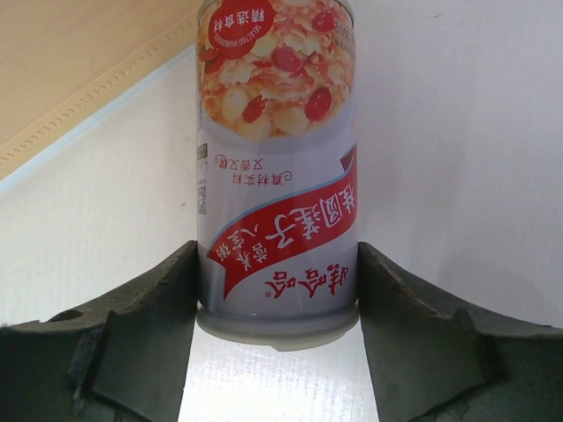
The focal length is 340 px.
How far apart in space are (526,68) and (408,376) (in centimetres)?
16.1

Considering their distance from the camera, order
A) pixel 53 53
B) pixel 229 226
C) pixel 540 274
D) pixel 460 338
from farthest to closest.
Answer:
1. pixel 540 274
2. pixel 53 53
3. pixel 229 226
4. pixel 460 338

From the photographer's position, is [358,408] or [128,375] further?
[358,408]

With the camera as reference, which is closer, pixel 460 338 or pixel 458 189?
pixel 460 338

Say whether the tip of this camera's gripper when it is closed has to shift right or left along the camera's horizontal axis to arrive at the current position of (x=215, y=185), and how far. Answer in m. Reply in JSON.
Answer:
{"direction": "left", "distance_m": 0.020}

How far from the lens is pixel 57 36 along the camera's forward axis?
12.7 cm

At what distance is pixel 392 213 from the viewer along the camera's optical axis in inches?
6.74

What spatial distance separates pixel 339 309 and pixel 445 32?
0.147m

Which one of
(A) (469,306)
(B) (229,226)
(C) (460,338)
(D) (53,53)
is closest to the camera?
(C) (460,338)

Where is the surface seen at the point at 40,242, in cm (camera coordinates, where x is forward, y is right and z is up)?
(19.4, -13.9, -1.8)

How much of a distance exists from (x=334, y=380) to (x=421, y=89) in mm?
153

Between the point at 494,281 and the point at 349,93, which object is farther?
the point at 494,281

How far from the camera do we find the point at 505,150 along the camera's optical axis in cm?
16.5

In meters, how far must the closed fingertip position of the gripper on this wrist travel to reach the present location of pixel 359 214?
0.049

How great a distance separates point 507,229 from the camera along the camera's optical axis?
0.165m

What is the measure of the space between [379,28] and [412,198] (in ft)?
0.287

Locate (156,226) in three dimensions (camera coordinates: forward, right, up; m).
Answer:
(0.186, -0.070, -0.009)

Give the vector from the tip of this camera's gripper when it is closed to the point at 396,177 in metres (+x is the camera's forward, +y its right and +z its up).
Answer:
(0.022, 0.058, 0.034)

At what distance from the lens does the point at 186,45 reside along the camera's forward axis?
0.572 feet

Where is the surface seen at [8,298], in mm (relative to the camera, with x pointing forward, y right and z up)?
(197, -160, -51)

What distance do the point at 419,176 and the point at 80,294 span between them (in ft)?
0.635

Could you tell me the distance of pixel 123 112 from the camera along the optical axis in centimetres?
18.8

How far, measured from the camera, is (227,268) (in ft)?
0.361

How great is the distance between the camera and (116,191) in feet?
0.619

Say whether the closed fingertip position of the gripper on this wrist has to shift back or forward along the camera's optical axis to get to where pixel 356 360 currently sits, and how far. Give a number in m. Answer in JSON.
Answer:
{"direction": "forward", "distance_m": 0.023}

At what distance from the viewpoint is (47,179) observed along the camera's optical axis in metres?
0.194

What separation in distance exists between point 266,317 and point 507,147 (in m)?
0.143
